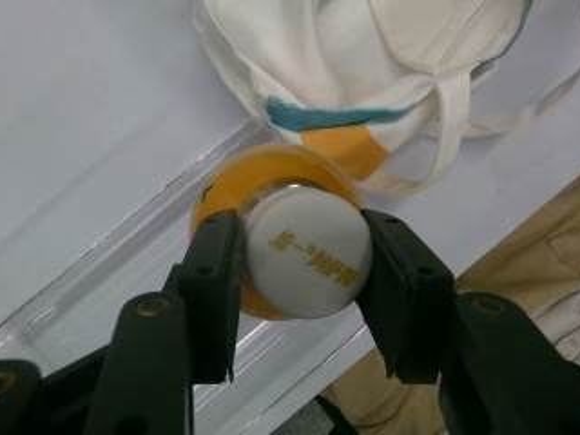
Which of the spot at (522, 254) or the spot at (568, 142) is the shorter distance from the camera?

The spot at (568, 142).

The flat white cap at (309, 251) or the spot at (122, 20), farther from camera?

The spot at (122, 20).

How far from the camera would you say the spot at (441, 158) is (cm)?

Around 25.1 cm.

Camera distance of the spot at (550, 220) (cm)?

Around 47.0 cm.

